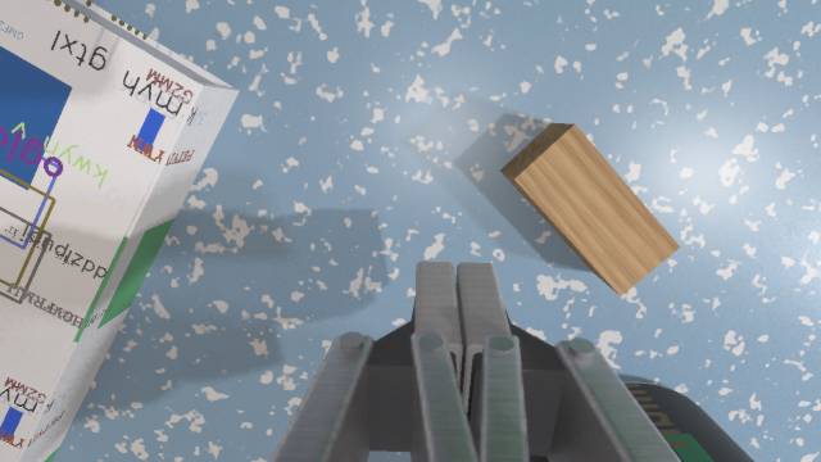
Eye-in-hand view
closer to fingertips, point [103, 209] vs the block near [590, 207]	the block near [590, 207]
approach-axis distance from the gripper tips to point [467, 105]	0.05 m
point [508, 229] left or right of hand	right
